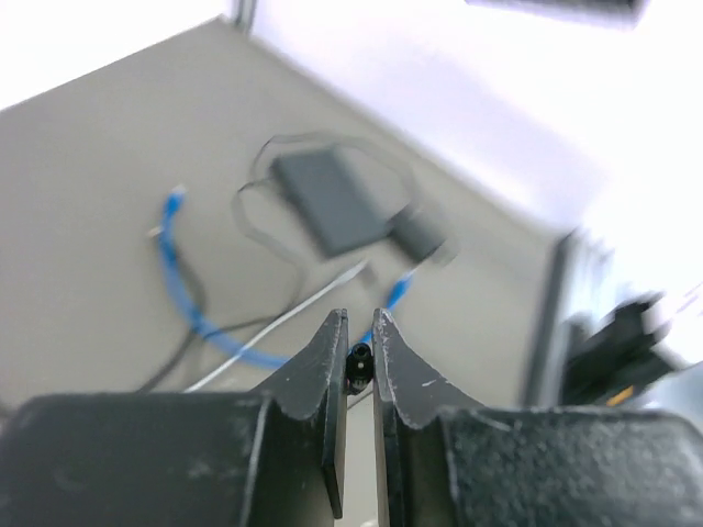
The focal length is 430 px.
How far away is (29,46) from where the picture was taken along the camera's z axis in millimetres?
484

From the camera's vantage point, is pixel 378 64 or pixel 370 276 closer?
pixel 370 276

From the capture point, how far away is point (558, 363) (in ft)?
1.928

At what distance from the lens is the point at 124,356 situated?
15.73 inches

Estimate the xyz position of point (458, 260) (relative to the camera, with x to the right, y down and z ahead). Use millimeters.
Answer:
(151, -5, 641)

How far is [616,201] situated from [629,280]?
0.159 meters

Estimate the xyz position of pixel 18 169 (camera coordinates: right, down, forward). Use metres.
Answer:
(-0.366, -0.102, 0.458)

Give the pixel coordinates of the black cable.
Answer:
(358,368)

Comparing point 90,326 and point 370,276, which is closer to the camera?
point 90,326

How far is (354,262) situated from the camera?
22.16 inches

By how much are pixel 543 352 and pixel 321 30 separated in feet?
2.088

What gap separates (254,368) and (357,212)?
250mm

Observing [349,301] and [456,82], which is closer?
[349,301]

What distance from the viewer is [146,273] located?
0.450m

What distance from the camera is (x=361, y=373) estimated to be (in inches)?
5.01

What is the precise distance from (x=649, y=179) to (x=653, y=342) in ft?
1.098

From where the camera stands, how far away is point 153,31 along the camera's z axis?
63.8cm

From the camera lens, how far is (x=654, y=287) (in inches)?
30.84
